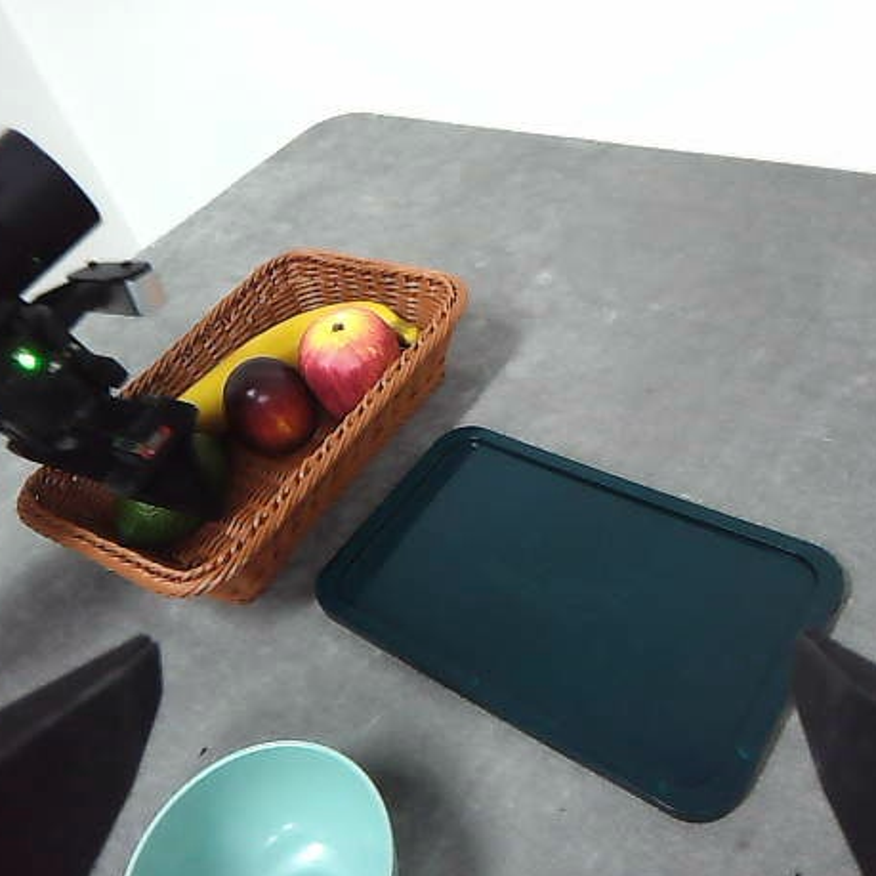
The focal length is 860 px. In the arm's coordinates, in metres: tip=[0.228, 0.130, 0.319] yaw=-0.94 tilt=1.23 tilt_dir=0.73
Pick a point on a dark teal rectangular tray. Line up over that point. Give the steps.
Dark teal rectangular tray: at (584, 609)
Where the gripper would land: below the picture
Error right in the picture ≈ -0.011 m
Error up in the picture ≈ 0.225 m
Picture right, in the arm's axes = (cos(yaw), sin(yaw)) = (cos(-0.94), sin(-0.94)) = (0.590, -0.808)
Picture up, in the arm's axes = (-sin(yaw), cos(yaw)) = (0.808, 0.590)
Move = error right · picture right + error up · picture up = -0.011 · (0.590, -0.808) + 0.225 · (0.808, 0.590) = (0.175, 0.142) m
New position = tip + move = (0.228, 0.130) + (0.175, 0.142) = (0.403, 0.272) m
Distance to move = √(0.175² + 0.142²) = 0.225 m
Lined up before moving (within 0.02 m)? 0.225 ≥ 0.02, so no
